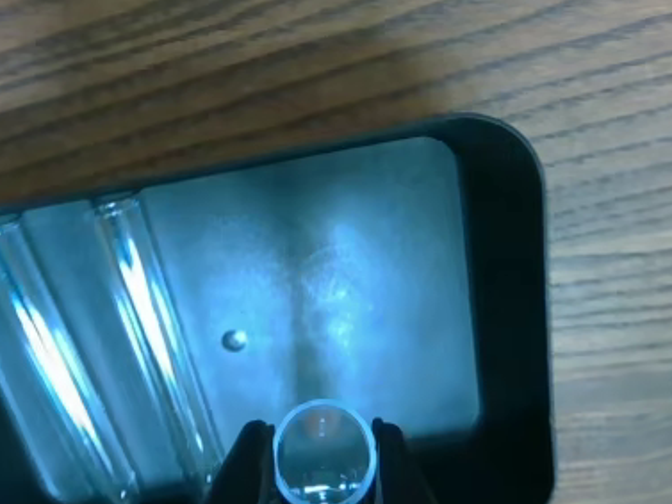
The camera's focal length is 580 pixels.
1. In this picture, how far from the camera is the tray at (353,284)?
The distance between the lens and the tray at (353,284) is 0.190 m.
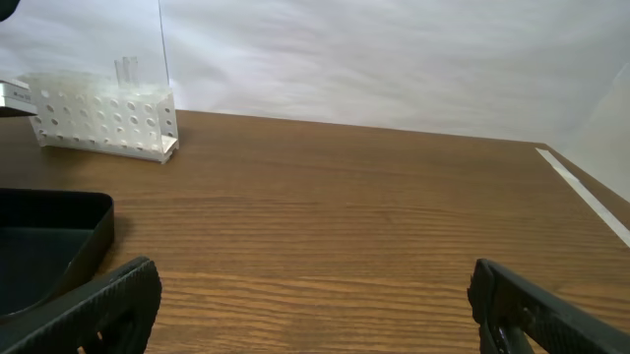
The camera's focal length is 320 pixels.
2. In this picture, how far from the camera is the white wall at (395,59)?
The distance between the lens and the white wall at (395,59) is 0.573 m.
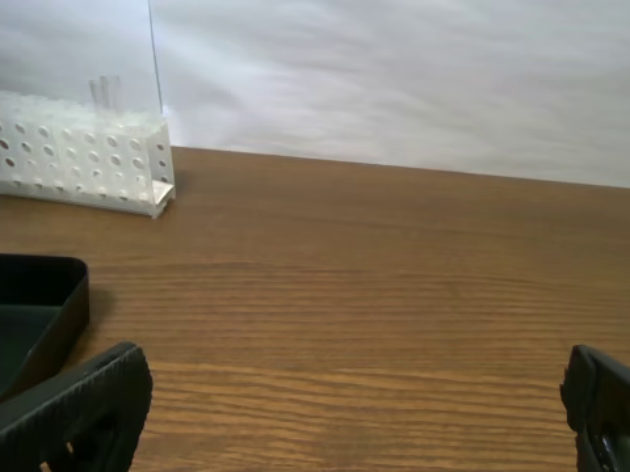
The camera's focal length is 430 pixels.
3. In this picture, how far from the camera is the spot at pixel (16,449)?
The distance between the lens and the spot at pixel (16,449) is 0.067 m.
